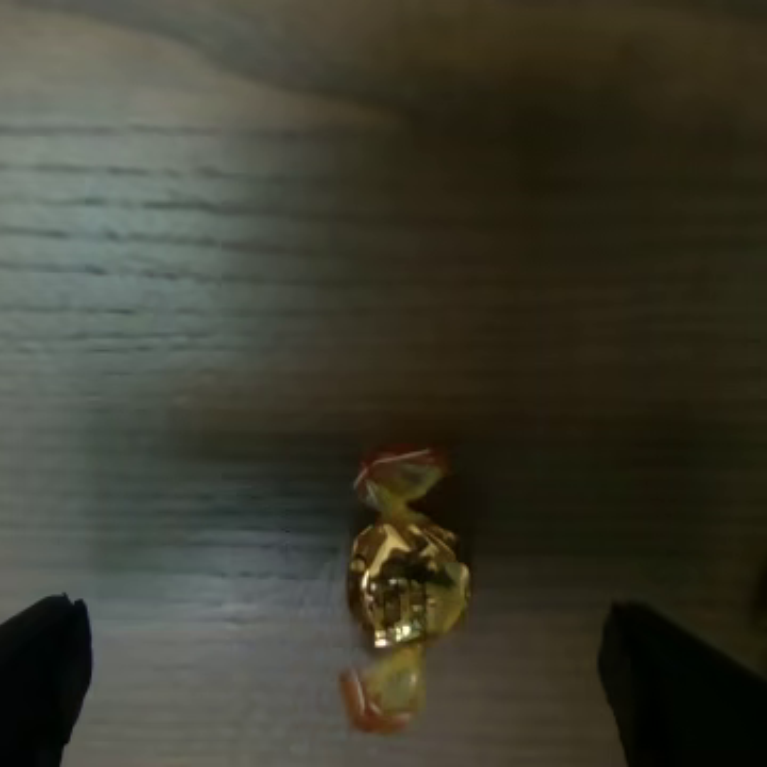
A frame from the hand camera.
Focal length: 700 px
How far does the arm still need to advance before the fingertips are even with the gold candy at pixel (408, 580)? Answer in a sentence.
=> In the pointing direction, the distance still to close between the jaws and the gold candy at pixel (408, 580) is 1.7 cm.
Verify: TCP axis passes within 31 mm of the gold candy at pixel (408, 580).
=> yes
